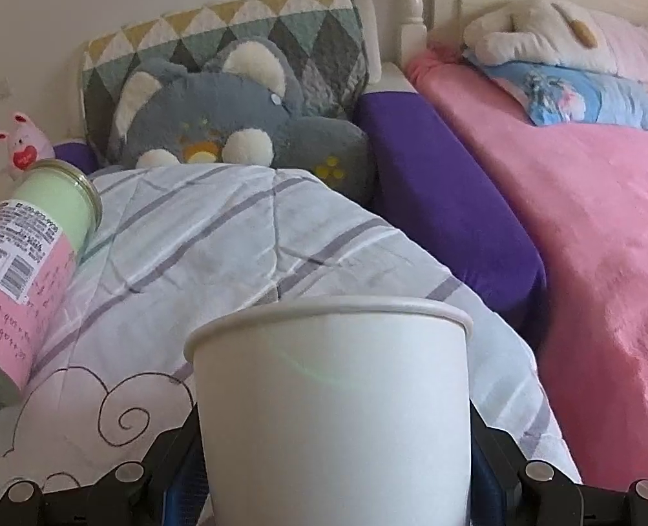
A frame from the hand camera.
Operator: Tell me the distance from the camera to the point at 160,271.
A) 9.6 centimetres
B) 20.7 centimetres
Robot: B
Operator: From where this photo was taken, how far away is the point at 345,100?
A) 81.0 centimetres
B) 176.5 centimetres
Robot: A
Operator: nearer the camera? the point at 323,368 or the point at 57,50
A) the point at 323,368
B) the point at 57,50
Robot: A
